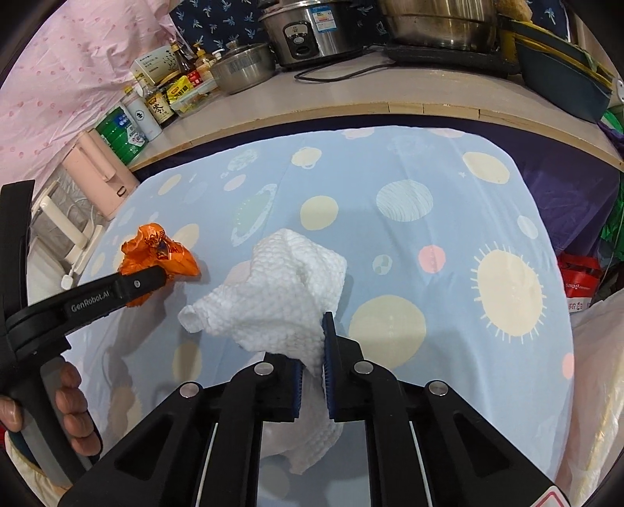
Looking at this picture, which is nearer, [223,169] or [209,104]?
[223,169]

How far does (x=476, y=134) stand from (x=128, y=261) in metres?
0.411

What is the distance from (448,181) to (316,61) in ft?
1.656

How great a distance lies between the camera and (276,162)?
25.8cm

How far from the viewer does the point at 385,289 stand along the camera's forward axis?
14.7 cm

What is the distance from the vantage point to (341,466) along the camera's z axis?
9.6cm

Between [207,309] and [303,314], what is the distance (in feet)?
0.143

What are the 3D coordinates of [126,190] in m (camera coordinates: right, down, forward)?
(-0.487, -0.185, 0.468)

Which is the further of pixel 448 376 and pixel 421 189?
pixel 421 189

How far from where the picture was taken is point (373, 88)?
0.899 feet

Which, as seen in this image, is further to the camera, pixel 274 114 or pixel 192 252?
pixel 274 114

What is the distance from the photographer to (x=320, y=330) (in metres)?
0.105

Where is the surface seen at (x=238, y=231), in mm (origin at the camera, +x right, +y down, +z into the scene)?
(-69, -28, 214)

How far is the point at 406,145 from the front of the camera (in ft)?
0.722

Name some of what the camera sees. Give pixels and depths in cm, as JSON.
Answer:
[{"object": "white paper towel", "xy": [281, 296], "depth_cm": 10.4}]

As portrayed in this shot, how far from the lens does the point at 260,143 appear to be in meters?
0.306

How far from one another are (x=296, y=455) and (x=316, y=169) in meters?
0.236

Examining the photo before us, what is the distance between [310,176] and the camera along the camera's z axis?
0.224m
